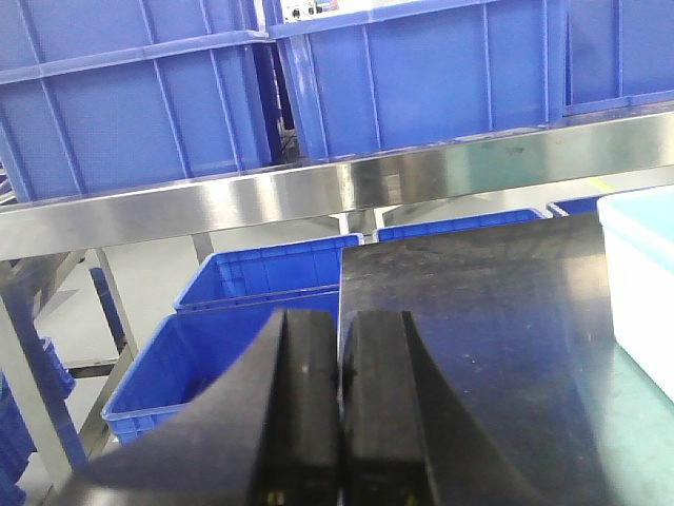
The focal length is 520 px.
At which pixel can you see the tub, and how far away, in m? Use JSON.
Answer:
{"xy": [643, 274], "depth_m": 0.311}

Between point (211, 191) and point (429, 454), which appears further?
point (211, 191)

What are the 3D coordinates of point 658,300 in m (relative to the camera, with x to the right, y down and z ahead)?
(0.193, 0.042, 0.302)

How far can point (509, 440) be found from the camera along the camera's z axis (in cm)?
30.3

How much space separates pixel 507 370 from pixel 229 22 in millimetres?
471

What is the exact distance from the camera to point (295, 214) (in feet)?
1.979

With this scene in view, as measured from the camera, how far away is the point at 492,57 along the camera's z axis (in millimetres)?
609

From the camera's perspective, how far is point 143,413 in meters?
0.804

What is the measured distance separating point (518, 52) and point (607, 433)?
45.3 centimetres

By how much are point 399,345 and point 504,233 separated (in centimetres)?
51.4

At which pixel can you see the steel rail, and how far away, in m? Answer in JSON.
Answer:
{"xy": [316, 191], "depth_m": 0.592}

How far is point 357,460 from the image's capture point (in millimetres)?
74

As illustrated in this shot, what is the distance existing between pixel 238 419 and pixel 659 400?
1.074 feet

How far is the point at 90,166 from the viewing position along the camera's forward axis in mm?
633

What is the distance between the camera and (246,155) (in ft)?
2.103

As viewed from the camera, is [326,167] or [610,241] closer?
[610,241]

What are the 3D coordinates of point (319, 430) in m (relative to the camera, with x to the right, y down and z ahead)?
(-0.001, 0.032, 0.083)

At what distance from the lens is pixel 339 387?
9.5 centimetres

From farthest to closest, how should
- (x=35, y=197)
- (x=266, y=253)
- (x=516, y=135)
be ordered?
(x=266, y=253), (x=35, y=197), (x=516, y=135)
